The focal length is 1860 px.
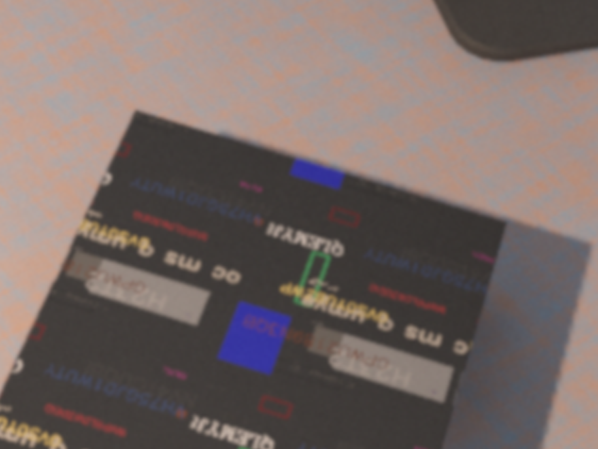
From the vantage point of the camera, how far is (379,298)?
2.607ft

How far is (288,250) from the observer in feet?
2.641

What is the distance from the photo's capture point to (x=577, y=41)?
3.229ft

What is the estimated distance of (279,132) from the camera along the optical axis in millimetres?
929

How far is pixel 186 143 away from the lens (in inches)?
32.92

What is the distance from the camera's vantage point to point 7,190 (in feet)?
2.900

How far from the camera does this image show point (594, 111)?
38.03 inches
